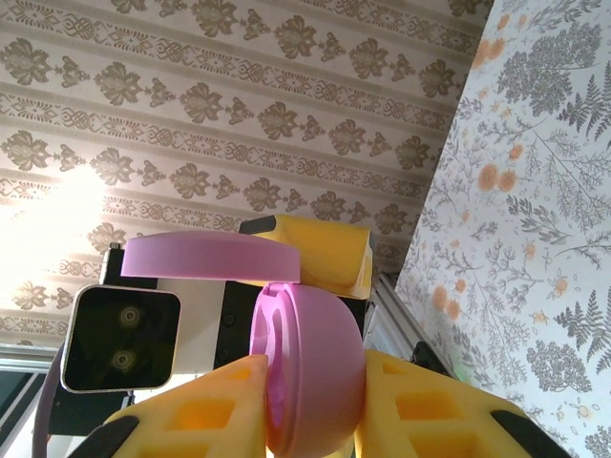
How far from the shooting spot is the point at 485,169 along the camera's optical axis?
0.54 metres

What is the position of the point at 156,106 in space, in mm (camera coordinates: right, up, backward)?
(-262, 210, -637)

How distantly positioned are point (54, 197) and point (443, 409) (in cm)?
77.2

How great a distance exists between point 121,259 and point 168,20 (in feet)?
1.88

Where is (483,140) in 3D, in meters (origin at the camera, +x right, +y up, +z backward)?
(0.264, 0.133, -0.559)

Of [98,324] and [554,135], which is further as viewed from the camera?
[554,135]

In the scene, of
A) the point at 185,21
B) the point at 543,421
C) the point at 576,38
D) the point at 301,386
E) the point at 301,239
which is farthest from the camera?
the point at 185,21

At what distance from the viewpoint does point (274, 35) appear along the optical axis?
2.055 ft

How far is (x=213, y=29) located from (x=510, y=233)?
0.55 metres

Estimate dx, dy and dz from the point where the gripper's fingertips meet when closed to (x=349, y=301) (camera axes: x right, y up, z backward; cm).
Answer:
(1.8, 0.1, -8.2)

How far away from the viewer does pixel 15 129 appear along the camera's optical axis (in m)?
0.62

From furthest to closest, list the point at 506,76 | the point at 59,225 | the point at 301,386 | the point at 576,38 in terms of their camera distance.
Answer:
the point at 59,225
the point at 506,76
the point at 576,38
the point at 301,386

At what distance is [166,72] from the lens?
2.036ft

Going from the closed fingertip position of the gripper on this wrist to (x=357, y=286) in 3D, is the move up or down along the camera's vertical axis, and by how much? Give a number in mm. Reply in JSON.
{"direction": "up", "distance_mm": 18}

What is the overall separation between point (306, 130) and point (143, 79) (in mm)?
290

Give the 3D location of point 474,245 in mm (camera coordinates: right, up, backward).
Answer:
(242, -25, -539)

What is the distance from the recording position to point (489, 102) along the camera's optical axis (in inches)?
22.09

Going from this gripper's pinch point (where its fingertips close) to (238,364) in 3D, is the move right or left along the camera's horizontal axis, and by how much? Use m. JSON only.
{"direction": "left", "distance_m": 0.017}

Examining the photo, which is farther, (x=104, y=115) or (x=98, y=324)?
(x=104, y=115)

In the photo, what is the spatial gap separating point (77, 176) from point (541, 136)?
0.73 m

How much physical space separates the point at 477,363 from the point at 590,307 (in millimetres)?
176

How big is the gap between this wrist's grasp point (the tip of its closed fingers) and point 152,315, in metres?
0.10

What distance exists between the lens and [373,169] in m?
0.74

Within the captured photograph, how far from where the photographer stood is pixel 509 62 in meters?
0.53

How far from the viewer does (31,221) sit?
0.67 metres

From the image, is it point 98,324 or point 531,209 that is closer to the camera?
point 98,324

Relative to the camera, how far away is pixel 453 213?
60.1cm
